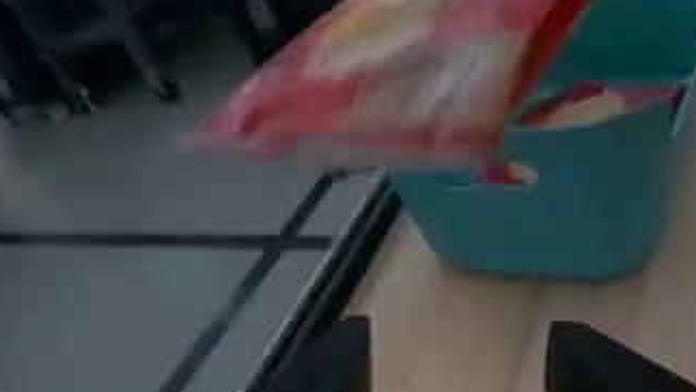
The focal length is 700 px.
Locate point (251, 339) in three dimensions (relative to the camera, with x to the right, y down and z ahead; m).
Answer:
(-0.242, 0.364, 1.779)

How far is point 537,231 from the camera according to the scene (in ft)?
1.26

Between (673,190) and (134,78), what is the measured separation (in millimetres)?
3735

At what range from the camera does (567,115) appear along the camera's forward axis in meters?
0.50

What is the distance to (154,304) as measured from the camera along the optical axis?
2062mm

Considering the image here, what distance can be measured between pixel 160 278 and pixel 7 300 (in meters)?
0.60

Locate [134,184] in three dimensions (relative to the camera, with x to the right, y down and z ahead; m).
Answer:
(-0.827, -0.043, 2.813)

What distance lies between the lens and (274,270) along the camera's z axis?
2.00m

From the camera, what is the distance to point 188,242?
2297 millimetres

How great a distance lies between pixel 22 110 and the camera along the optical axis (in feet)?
12.85

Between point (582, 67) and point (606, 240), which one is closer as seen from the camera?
point (606, 240)

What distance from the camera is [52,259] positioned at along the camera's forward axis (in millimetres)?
2519

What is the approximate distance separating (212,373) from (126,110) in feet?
7.05

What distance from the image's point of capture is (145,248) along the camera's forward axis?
2.36 meters

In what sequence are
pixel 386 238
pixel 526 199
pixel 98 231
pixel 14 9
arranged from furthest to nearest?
pixel 14 9
pixel 98 231
pixel 386 238
pixel 526 199

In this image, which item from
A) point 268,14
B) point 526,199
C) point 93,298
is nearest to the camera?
point 526,199

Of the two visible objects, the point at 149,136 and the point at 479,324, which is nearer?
the point at 479,324

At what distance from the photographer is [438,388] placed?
0.37m

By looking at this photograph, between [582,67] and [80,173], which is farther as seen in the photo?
[80,173]

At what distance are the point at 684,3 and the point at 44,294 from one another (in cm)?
225.7

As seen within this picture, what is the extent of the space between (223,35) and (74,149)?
1.08m

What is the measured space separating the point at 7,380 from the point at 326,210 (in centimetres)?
101.6

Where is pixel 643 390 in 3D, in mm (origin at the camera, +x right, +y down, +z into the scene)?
(33, 22, 75)
